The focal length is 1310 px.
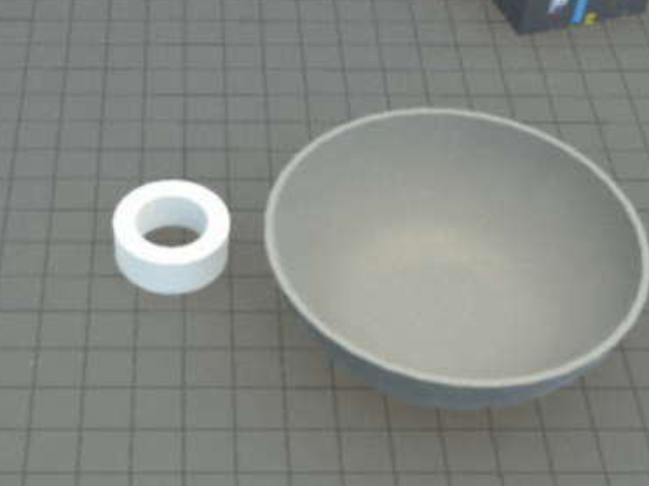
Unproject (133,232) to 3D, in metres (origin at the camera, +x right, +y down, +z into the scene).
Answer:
(-0.080, -0.004, 0.545)

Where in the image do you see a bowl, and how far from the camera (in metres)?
[456, 256], 0.570 metres

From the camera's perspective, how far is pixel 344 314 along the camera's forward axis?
21.31 inches

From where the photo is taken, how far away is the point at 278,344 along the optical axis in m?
0.54

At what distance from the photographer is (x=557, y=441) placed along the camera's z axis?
51.3 cm

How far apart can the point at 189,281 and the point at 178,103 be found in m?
0.12

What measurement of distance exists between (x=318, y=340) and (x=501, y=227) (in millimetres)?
125

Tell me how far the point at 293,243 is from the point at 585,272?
0.388 ft

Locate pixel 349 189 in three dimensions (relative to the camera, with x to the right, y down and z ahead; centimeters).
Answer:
(1.1, -2.3, 56.2)

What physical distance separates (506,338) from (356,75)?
17.7 centimetres

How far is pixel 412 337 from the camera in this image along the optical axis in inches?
21.18

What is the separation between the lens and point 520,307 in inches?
21.75

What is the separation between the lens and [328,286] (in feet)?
1.79

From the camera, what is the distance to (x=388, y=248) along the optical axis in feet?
1.87

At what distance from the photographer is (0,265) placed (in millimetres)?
552
